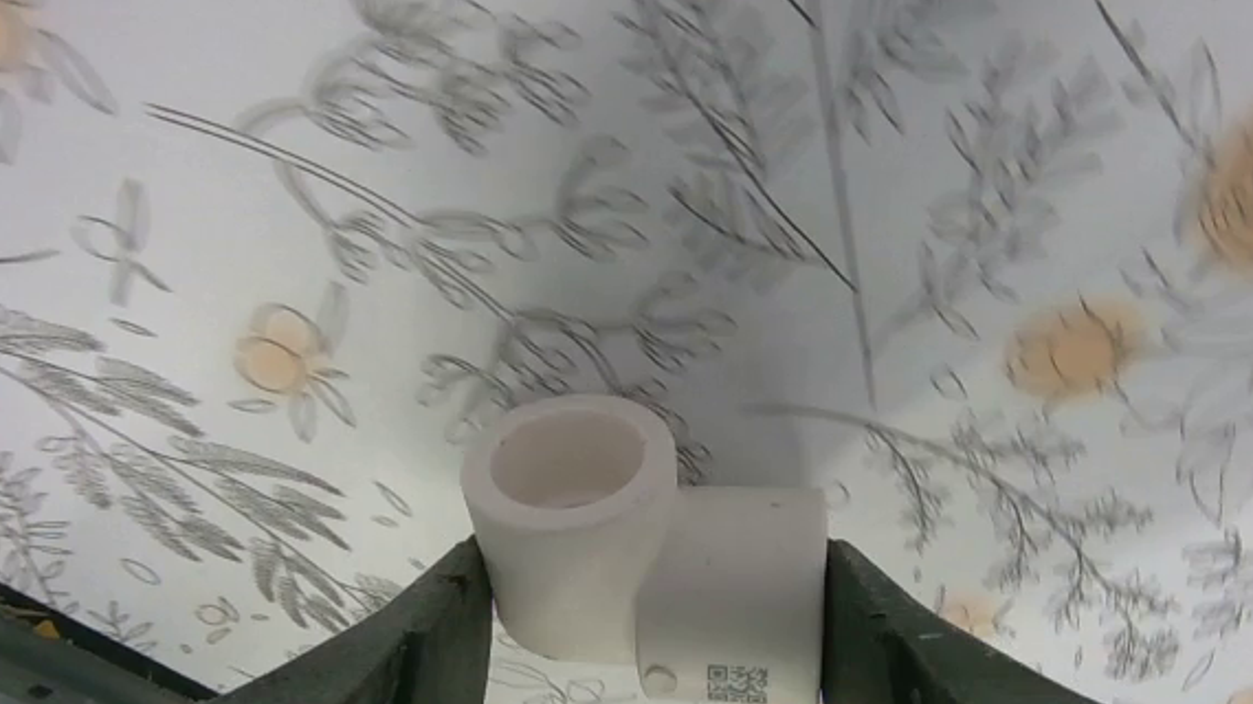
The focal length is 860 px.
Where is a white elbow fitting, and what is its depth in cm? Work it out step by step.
Location: (621, 566)
Opposite edges: (478, 538), (825, 559)
Apparent size = √((825 − 478)² + (559 − 538)²) = 348 px
Physical size ≈ 5.2 cm
Distance from the camera = focal length × physical size ÷ apparent size = 860 × 5.2 ÷ 348 = 12.9 cm
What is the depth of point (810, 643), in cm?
12.8
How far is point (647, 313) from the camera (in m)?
0.138
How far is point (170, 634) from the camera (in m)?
0.181
